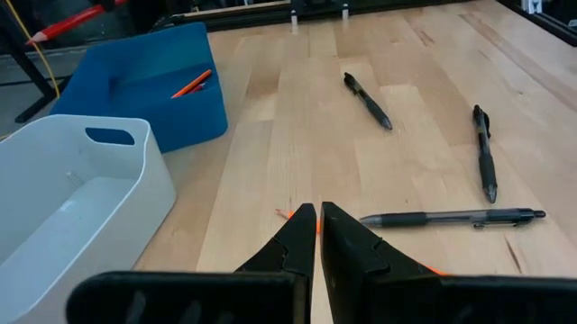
> Let me know the depth of the black pen at pixel 375,111.
a: 34.4 cm b: 67.4 cm c: 9.0 cm d: 17.6 cm
a
> Which gripper-frame move puts the fingers right at the orange pencil at pixel 199,80?
a: right 15.4 cm, then up 2.4 cm, then forward 37.5 cm b: right 15.4 cm, then down 2.4 cm, then forward 37.5 cm c: left 15.4 cm, then down 2.4 cm, then forward 37.5 cm d: left 15.4 cm, then up 2.4 cm, then forward 37.5 cm
d
> Looking at the gripper, is the black pen at pixel 375,111 off to its left or its right?
a: left b: right
b
